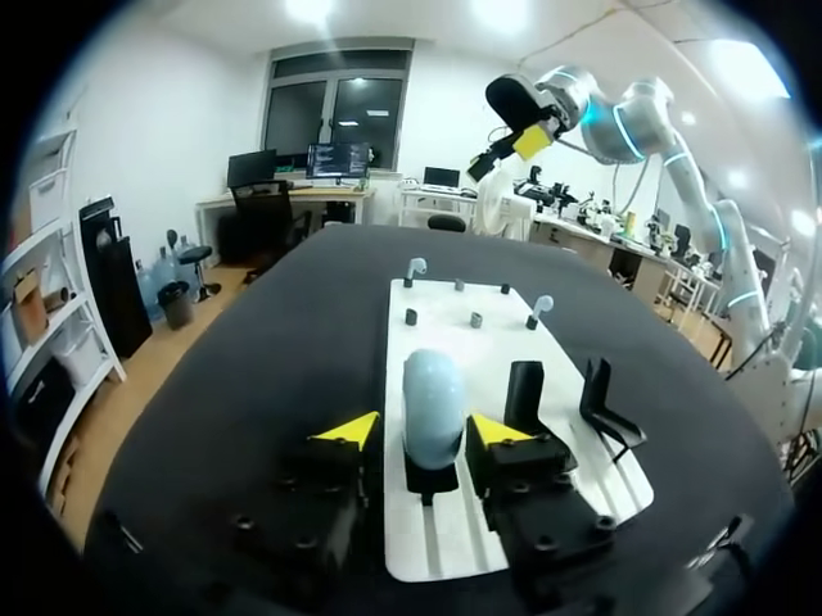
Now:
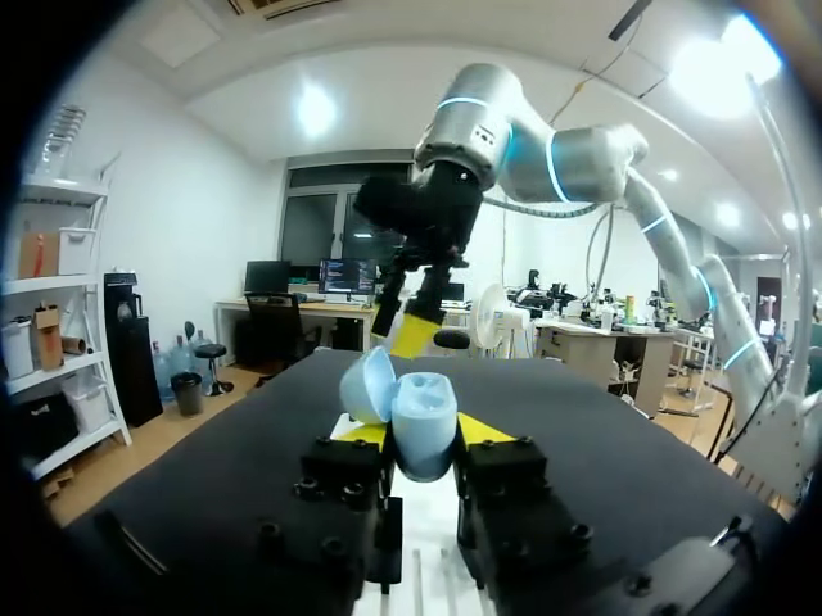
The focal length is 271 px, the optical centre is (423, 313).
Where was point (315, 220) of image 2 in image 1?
[302, 108]
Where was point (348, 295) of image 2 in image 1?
[338, 179]
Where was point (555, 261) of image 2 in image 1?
[557, 162]
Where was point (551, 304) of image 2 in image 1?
[552, 202]
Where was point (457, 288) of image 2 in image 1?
[452, 174]
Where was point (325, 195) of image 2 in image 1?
[313, 83]
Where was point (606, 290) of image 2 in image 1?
[605, 202]
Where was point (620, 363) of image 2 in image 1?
[614, 274]
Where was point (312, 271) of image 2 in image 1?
[299, 158]
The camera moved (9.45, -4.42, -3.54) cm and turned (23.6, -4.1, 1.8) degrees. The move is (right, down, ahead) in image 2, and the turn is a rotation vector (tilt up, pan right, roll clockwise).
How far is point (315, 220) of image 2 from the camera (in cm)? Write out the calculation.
Match in image 1: (302, 108)
Lens distortion: too large to triangulate
Depth ~ 287.1 cm
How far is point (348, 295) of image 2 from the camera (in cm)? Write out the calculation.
Match in image 1: (338, 179)
Lens distortion: too large to triangulate
Depth ~ 242.6 cm
